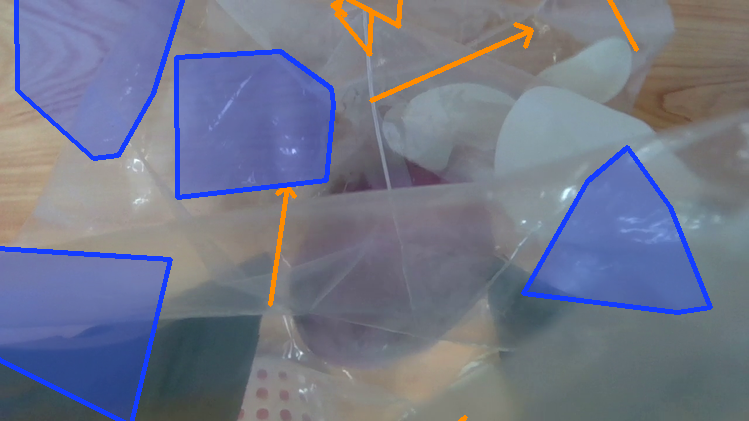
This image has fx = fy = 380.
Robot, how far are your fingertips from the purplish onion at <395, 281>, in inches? 1.1
